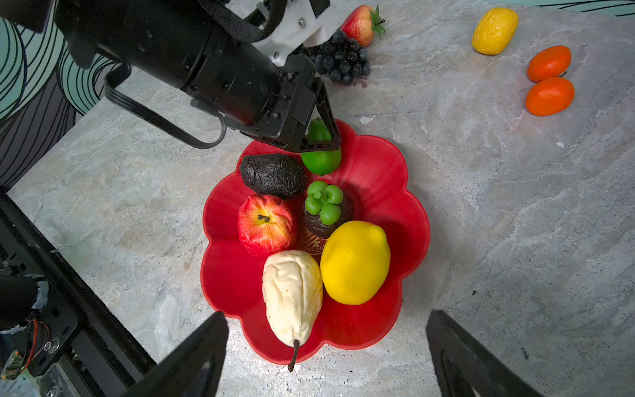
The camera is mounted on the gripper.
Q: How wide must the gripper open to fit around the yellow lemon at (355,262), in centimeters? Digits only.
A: 6.4
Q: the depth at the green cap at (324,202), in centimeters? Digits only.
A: 23.8
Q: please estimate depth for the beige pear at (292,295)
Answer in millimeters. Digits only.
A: 195
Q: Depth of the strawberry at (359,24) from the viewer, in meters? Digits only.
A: 0.364
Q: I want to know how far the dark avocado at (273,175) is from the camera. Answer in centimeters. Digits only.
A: 26.4
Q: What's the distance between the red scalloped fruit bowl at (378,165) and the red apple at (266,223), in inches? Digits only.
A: 5.7
